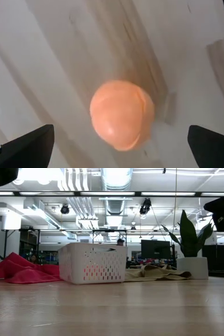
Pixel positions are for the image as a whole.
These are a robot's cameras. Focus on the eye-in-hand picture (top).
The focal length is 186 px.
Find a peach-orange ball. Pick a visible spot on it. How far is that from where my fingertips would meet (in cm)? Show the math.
Where the fingertips would meet: at (122, 132), depth: about 11.0 cm
Peach-orange ball: at (122, 114), depth: about 14.4 cm
Forward = object depth - fingertip depth = 14.4 - 11.0 = 3.4 cm
Right of the fingertips: about 0.3 cm
Down from the fingertips: about -0.8 cm
Distance = sqrt(forward^2 + right^2 + down^2) = sqrt(3.4^2 + 0.3^2 + (-0.8)^2) = 3.5 cm
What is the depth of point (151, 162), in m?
0.205
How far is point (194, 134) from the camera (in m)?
0.101
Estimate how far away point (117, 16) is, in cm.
16.5
